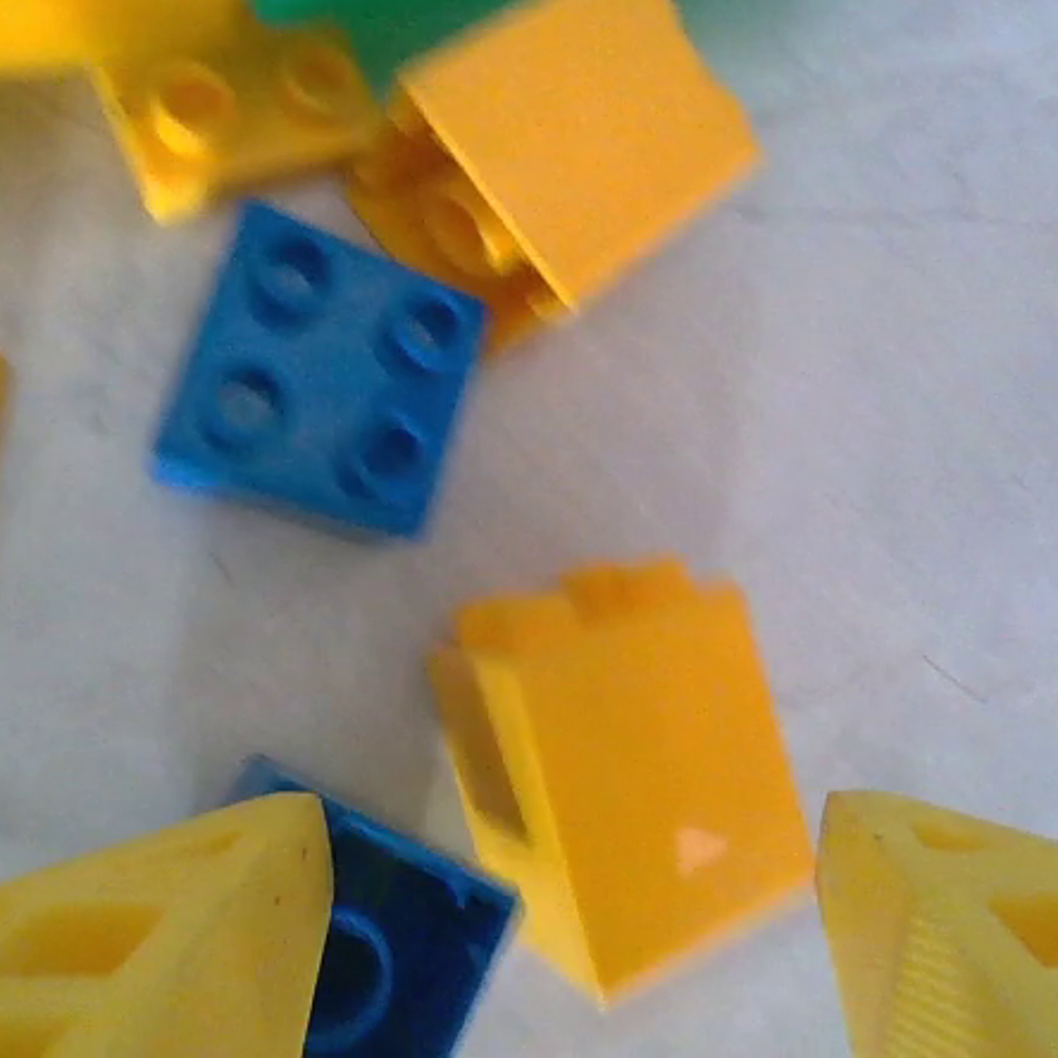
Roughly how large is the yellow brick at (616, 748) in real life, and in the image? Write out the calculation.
Physical size ≈ 4.7 cm
Edge pixels: (567, 574), (677, 962)
Apparent size = √((677 − 567)² + (962 − 574)²) = 403 px
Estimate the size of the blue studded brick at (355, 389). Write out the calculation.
Physical size ≈ 3.1 cm
Edge pixels: (194, 336), (454, 423)
Apparent size = √((454 − 194)² + (423 − 336)²) = 274 px
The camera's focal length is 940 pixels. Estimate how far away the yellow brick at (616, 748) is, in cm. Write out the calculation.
Distance from the camera = focal length × physical size ÷ apparent size = 940 × 4.7 ÷ 403 = 11.0 cm
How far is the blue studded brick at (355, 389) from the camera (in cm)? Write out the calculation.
Distance from the camera = focal length × physical size ÷ apparent size = 940 × 3.1 ÷ 274 = 10.6 cm
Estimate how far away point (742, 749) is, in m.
0.112
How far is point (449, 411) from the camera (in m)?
0.115
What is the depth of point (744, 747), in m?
0.112
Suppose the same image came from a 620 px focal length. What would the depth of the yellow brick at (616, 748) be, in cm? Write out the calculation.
Distance from the camera = focal length × physical size ÷ apparent size = 620 × 4.7 ÷ 403 = 7.2 cm
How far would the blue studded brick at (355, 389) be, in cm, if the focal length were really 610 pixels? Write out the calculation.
Distance from the camera = focal length × physical size ÷ apparent size = 610 × 3.1 ÷ 274 = 6.9 cm
